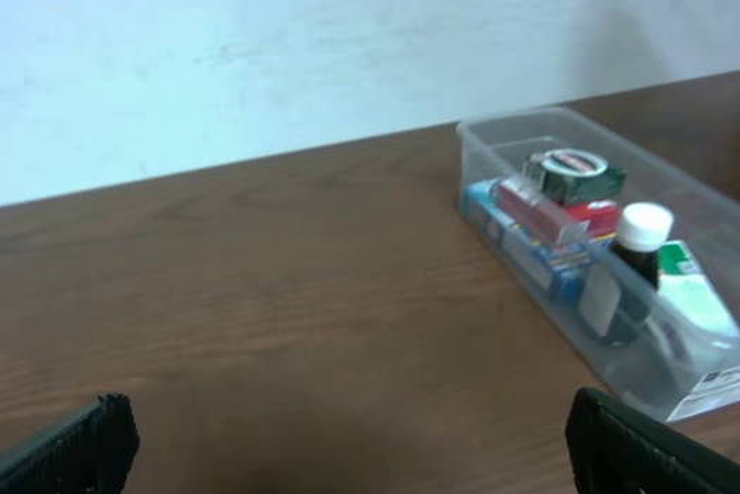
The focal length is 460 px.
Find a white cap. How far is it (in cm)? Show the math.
Location: (646, 219)
Opposite edges: (636, 251), (652, 203)
Size in the image = √((652 - 636)² + (251 - 203)²) = 51 px
True size ≈ 3.5 cm
Distance from the camera = focal length · true size / size in the image = 460 · 3.5 / 51 = 31.6 cm
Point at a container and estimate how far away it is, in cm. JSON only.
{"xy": [690, 370], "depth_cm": 25.7}
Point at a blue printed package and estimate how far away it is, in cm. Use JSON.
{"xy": [553, 266], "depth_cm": 38.5}
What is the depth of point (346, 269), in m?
0.454
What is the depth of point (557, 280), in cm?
37.8
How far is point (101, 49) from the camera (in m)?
0.517
